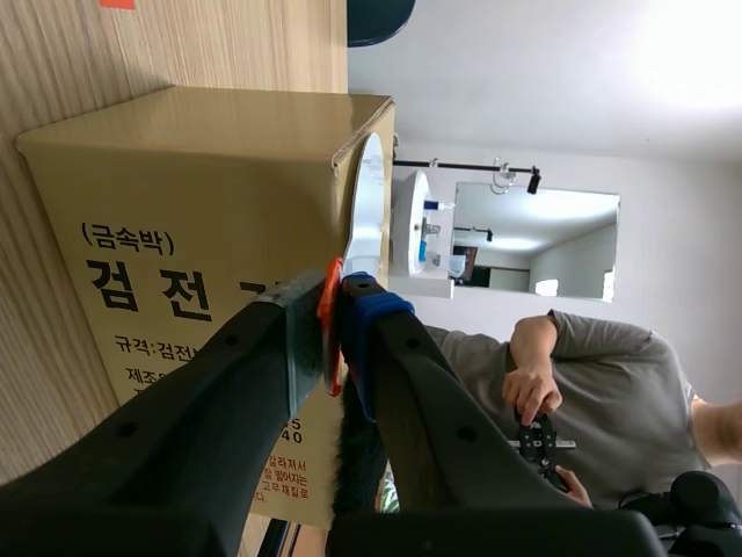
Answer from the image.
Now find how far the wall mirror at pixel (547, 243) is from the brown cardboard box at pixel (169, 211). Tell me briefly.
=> It's about 2801 millimeters.
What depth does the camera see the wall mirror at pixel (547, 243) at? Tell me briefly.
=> Looks like 2712 millimeters.
